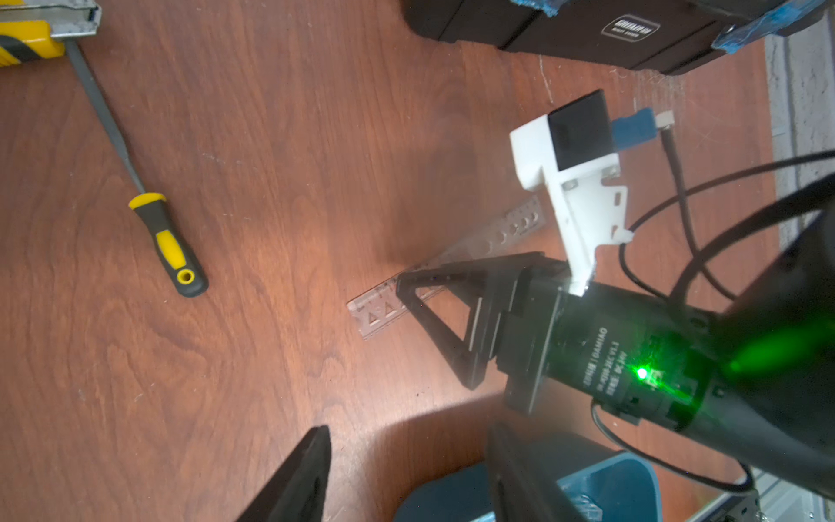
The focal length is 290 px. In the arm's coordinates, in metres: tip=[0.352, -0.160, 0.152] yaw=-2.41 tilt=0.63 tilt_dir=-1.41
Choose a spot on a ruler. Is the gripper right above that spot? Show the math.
Ruler: pixel (375, 312)
Where the gripper would land: (345, 343)
Offset right in the image ≈ 0.024 m
Offset up in the image ≈ 0.022 m
Image right, in the arm's axes = (cos(yaw), sin(yaw)) = (cos(-2.41), sin(-2.41)) = (-0.744, -0.668)
Image up, in the arm's axes = (-sin(yaw), cos(yaw)) = (0.668, -0.744)
Move = offset right · image right + offset up · image up = 0.024 · (-0.744, -0.668) + 0.022 · (0.668, -0.744) = (-0.003, -0.032) m
Goal = tip + move = (0.352, -0.160) + (-0.003, -0.032) = (0.349, -0.192) m
Length of the move = √((-0.003)² + (-0.032)²) = 0.032 m
Lined up (within 0.02 m)? 0.032 ≥ 0.02, so no
